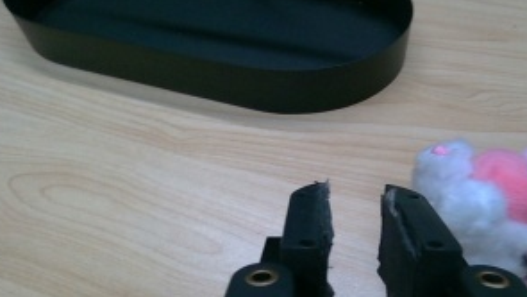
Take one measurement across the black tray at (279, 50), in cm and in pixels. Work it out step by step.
True size ≈ 24.8 cm
Edges: (36, 50), (404, 50)
Size in pixels = 404 - 36 = 368 px
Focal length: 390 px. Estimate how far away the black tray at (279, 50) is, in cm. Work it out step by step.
Depth = focal length · true size / size in pixels = 390 · 24.8 / 368 = 26.3 cm
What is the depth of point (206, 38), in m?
0.280
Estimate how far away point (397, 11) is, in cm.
28.1
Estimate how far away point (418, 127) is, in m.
0.223
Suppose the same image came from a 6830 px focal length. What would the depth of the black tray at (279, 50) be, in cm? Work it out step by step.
Depth = focal length · true size / size in pixels = 6830 · 24.8 / 368 = 460.3 cm
